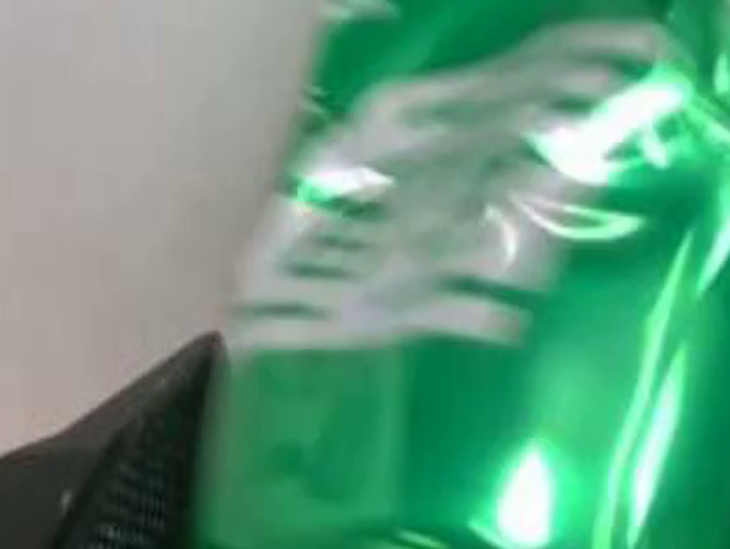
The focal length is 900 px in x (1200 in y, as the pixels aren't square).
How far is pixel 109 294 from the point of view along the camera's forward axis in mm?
152

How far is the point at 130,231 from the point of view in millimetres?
147

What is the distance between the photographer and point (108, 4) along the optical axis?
129mm

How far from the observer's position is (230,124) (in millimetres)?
148

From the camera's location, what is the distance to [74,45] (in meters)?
0.129

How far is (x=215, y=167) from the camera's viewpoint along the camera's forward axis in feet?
0.491
